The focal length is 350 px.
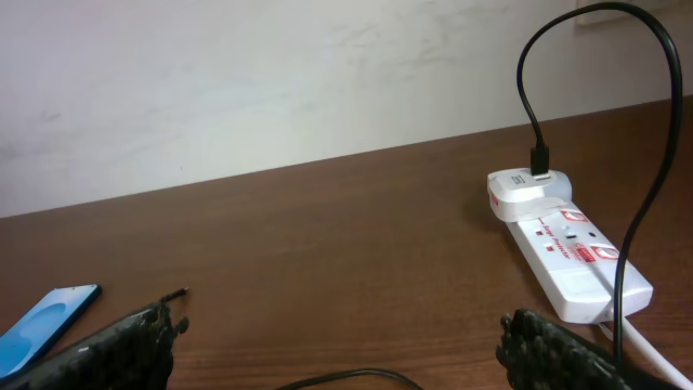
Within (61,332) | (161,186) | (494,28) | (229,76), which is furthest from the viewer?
(161,186)

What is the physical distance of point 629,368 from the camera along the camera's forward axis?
62mm

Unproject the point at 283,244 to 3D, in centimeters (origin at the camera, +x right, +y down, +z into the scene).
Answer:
(-7.4, 6.2, 43.4)

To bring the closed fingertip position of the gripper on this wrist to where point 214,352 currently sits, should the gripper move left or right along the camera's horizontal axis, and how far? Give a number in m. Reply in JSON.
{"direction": "left", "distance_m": 0.114}

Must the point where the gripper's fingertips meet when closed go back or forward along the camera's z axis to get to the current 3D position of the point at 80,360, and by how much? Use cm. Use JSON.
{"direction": "back", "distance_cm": 3.1}

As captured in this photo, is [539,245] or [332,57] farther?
[332,57]

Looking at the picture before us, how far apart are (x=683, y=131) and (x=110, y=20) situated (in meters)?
0.846

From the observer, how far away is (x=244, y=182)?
24.56 inches

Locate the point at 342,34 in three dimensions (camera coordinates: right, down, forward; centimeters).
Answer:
(-0.1, -24.5, 53.7)

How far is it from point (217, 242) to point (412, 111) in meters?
0.370

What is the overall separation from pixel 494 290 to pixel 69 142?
2.430 ft

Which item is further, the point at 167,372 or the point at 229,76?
the point at 229,76

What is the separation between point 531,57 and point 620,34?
0.128 m

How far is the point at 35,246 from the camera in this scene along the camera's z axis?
576mm

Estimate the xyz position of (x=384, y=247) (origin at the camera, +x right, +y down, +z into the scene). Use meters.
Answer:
(0.046, 0.059, 0.390)

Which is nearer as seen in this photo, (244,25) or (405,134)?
(244,25)

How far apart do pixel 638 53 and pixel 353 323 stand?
59.5 cm

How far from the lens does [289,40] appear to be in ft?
1.785

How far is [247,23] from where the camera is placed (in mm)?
535

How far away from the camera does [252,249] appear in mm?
438

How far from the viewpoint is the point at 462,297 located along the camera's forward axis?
1.010 feet

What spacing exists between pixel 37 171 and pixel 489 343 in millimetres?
829

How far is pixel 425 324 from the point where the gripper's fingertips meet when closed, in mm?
220

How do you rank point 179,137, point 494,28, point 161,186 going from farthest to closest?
point 161,186 > point 179,137 > point 494,28

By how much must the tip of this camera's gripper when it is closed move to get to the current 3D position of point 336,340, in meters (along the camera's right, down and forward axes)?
(-0.006, 0.089, 0.200)

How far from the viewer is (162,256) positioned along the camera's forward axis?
470mm

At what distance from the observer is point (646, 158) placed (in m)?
0.437
